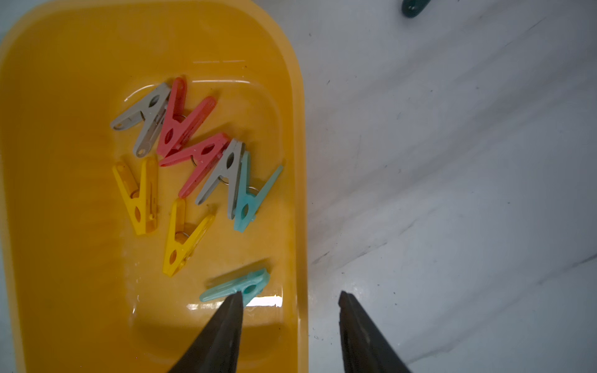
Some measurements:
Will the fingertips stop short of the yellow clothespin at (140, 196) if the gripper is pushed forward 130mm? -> no
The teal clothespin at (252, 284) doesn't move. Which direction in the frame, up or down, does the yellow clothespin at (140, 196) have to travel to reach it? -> down
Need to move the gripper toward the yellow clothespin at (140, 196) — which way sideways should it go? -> left
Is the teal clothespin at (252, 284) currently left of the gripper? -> yes
